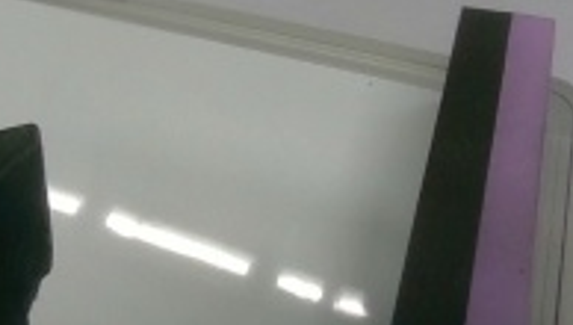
**What depth does the camera see the eraser near (474, 217) at? Use centimetres.**
Approximately 15.5 centimetres

**Roughly how far is the eraser near (474, 217) from the surface at (326, 202) in the actual scene? Use centimetres.**
Approximately 6.9 centimetres

**At what distance from the camera does the surface at (228, 60) appear? Use centimetres.**
Approximately 25.1 centimetres

**Let me know the depth of the surface at (326, 202). Use centimetres.**
Approximately 21.6 centimetres

**Is the surface at (350, 234) nearer to the camera than the surface at (308, 4), or the other way round?**
The surface at (350, 234)

**In this image, is the surface at (93, 93) over 30 centimetres away from the camera?**
No

